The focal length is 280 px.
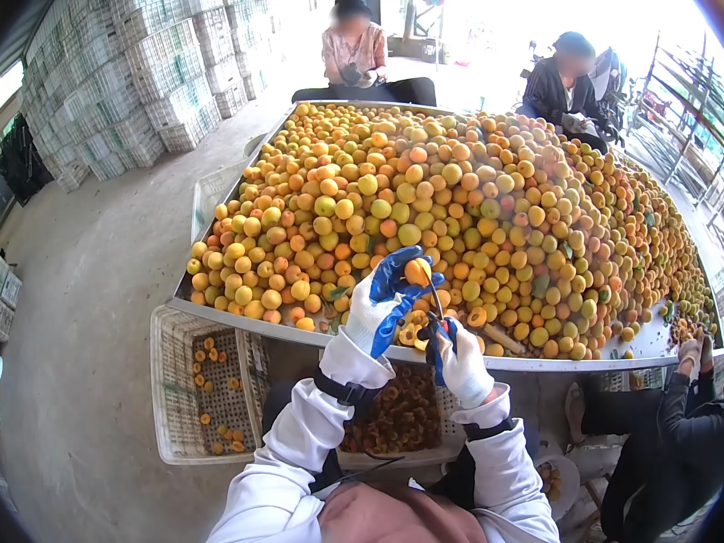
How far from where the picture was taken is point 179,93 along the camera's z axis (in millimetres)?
1335

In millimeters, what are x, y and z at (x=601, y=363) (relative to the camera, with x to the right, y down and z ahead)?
(564, 216, 441)

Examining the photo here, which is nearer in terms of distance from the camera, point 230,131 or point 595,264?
point 595,264

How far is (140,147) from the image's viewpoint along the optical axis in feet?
4.709

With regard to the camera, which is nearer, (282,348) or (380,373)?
(380,373)

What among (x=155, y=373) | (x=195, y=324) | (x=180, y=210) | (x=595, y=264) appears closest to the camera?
(x=595, y=264)

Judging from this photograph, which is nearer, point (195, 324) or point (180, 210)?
point (195, 324)

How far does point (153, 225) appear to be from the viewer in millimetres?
1310

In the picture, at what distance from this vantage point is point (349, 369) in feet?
1.105

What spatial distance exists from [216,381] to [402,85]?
5.327 ft

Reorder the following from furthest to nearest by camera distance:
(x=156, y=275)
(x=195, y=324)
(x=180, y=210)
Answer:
(x=180, y=210) > (x=156, y=275) > (x=195, y=324)

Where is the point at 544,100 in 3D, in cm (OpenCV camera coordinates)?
(87.4, -81.6, 92.0)

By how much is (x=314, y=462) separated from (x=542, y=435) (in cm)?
87.7

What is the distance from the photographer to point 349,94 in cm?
124.5

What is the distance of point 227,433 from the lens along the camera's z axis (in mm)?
759

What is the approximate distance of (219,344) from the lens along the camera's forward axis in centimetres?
93.9

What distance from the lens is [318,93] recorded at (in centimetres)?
123.8

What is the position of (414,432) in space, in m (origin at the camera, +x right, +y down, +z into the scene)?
(0.155, 0.470, 0.703)

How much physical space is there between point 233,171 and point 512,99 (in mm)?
2014

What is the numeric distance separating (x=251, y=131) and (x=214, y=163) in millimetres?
360

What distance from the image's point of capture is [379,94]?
1.246 m

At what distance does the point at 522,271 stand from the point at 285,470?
58.7 centimetres

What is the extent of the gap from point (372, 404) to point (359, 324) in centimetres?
54.4
